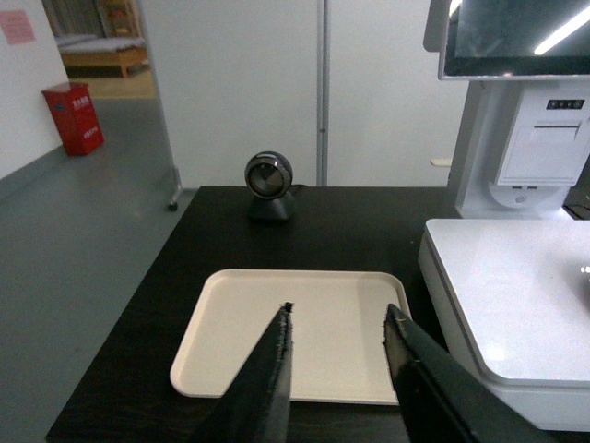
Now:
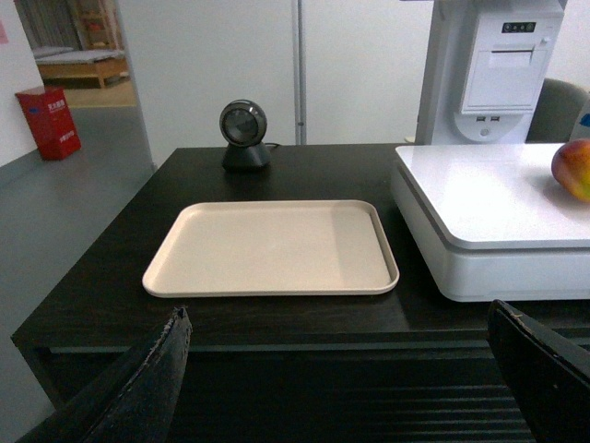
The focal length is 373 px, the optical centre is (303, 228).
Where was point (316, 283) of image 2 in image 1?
[342, 385]
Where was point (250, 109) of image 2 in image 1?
[275, 163]
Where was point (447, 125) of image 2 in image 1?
[481, 189]
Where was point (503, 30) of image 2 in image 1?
[548, 107]
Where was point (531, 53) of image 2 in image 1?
[577, 128]
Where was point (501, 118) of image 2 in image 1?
[539, 187]
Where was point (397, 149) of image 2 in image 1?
[427, 223]
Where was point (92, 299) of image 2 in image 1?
[122, 391]
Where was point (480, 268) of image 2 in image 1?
[514, 402]
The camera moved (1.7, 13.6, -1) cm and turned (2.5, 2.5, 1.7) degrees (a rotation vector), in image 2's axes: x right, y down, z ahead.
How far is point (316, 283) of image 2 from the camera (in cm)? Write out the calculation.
Match in image 1: (342, 385)
Lens distortion: small
Without the rotation = (342, 385) rotated by (-2.5, -2.5, -1.7) degrees = (331, 403)
Parallax in y = 403 - 283 = 120 px
Pixels from centre = 403 - 228 = 175 px
Depth = (focal length · move down - pixels from centre · move ahead) / parallax = (373 · 13.6 - 175 · (-1)) / 120 = (5072.8 - (-175)) / 120 = 5247.8 / 120 = 43.7 cm
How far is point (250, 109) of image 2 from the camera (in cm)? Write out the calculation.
Match in image 1: (275, 163)
Lens distortion: small
Without the rotation = (275, 163) rotated by (-2.5, -2.5, -1.7) degrees = (257, 181)
Parallax in y = 181 - 109 = 72 px
Pixels from centre = 181 - 228 = -47 px
Depth = (focal length · move down - pixels from centre · move ahead) / parallax = (373 · 13.6 - (-47) · (-1)) / 72 = (5072.8 - 47) / 72 = 5025.8 / 72 = 69.8 cm
